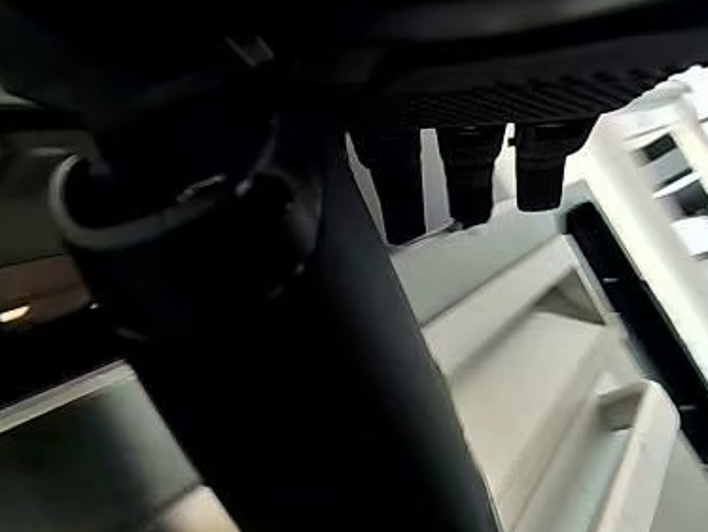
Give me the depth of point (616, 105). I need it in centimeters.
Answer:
roughly 7.2cm
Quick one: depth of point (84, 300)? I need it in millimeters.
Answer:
roughly 159mm
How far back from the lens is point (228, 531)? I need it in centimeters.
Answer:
roughly 15.0cm
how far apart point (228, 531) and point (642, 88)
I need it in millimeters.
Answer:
roughly 140mm
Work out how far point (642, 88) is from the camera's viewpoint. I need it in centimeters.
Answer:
roughly 6.6cm
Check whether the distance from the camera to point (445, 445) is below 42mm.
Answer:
no
